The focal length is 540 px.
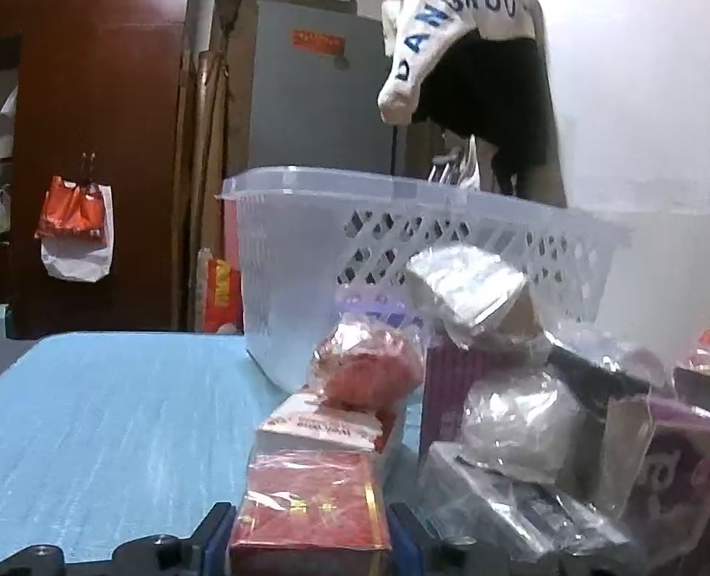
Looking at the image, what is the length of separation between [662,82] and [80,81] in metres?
2.208

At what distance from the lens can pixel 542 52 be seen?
1.389 metres

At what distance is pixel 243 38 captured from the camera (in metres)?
2.618

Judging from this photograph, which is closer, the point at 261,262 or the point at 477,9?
the point at 261,262

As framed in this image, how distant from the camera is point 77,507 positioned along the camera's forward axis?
164mm

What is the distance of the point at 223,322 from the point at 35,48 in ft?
5.374

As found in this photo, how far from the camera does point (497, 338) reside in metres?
0.193

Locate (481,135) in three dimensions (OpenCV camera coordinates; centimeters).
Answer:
(32.9, -40.6, 134.7)

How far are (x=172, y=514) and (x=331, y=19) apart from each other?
2.865m

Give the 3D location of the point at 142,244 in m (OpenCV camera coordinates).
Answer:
(-0.918, -0.215, 2.242)

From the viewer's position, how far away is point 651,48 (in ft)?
3.181

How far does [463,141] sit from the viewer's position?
184.0 cm

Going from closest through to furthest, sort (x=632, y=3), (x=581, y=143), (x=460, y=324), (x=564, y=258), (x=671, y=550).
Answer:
(x=671, y=550)
(x=460, y=324)
(x=564, y=258)
(x=632, y=3)
(x=581, y=143)

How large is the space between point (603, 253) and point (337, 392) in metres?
0.249

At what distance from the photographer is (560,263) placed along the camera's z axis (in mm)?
346

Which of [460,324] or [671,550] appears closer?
[671,550]

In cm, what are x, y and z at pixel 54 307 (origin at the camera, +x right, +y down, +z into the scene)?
(-134.2, 4.1, 216.6)

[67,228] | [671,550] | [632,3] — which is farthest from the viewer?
[67,228]

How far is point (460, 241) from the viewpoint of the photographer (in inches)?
12.28

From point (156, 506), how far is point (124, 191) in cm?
228.6

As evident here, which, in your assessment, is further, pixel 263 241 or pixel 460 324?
pixel 263 241

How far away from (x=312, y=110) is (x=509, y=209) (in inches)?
98.93

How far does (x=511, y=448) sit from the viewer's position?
165 mm
